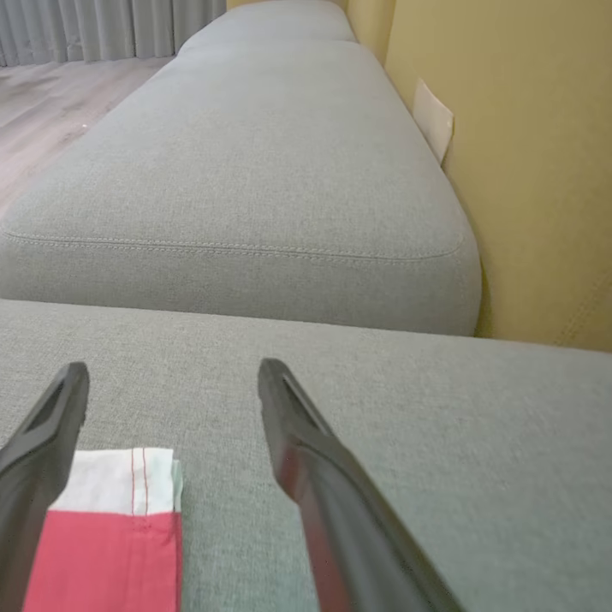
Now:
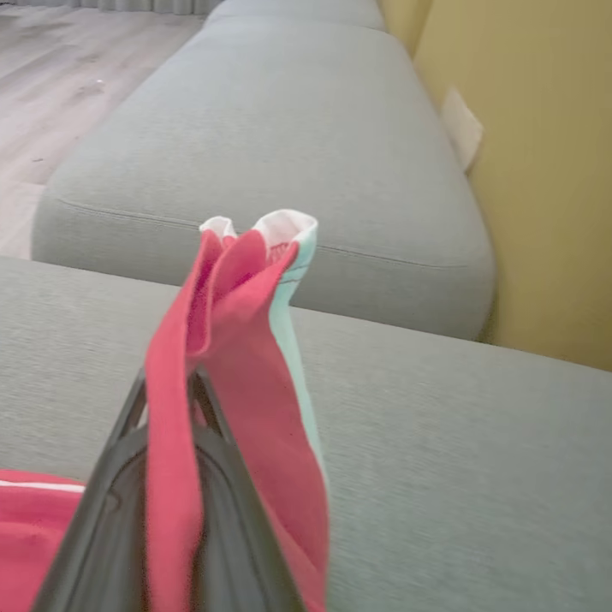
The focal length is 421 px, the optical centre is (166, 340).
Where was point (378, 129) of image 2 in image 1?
[340, 128]
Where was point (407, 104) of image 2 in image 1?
[372, 103]
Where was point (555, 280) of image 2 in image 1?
[544, 258]
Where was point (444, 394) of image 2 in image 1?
[406, 398]
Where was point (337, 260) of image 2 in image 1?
[298, 264]
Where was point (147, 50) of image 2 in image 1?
[130, 93]
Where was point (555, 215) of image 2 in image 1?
[533, 188]
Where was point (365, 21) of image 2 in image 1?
[333, 35]
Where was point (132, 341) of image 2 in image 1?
[41, 370]
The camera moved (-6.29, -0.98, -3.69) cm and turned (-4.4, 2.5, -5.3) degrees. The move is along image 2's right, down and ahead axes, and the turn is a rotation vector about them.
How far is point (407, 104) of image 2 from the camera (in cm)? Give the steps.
Same point in image 1: (372, 103)
Lens distortion: small
Without the rotation = (372, 103) rotated by (4.4, -2.5, 5.3) degrees = (381, 84)
Shift in x = 381 − 407 = -26 px
Pixels from centre = 381 − 166 = 215 px
Depth = (focal length × move right − pixels from centre × move ahead) / shift = (421 × (-6.29) − 215 × (-3.69)) / (-26) = (-2648.09 − (-793.35)) / (-26) = -1854.74 / (-26) = 71.3 cm
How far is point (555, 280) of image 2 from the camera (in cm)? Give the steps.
Same point in image 1: (544, 258)
Lens distortion: too large to triangulate
Depth ≈ 40.0 cm
